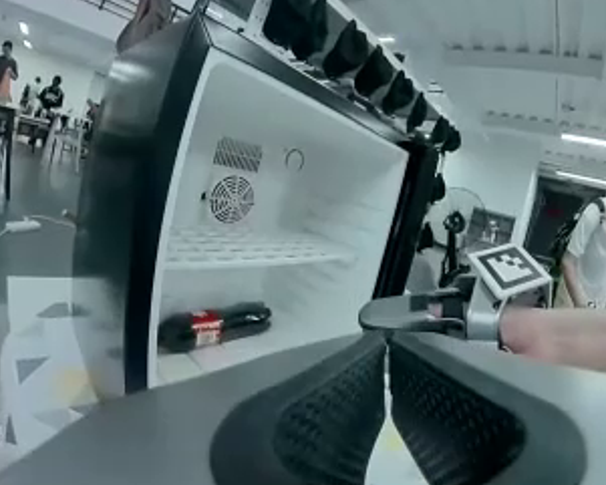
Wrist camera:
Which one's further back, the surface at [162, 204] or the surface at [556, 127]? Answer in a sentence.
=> Of the surface at [162, 204] and the surface at [556, 127], the more remote from the camera is the surface at [556, 127].
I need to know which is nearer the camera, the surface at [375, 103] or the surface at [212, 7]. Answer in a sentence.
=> Comparing how far the surface at [375, 103] and the surface at [212, 7] are from the camera, the nearer is the surface at [212, 7].
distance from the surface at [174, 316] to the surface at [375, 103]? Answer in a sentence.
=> From the surface at [174, 316] to the surface at [375, 103] it is 139 centimeters.
